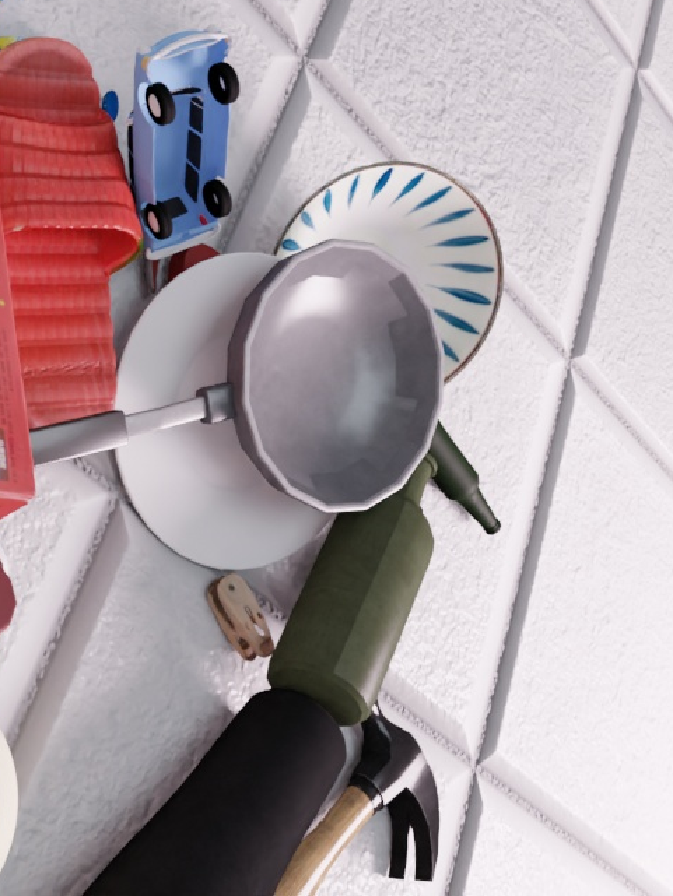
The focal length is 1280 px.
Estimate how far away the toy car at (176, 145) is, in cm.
76.3
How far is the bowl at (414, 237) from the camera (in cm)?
92.3
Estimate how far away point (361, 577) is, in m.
0.828
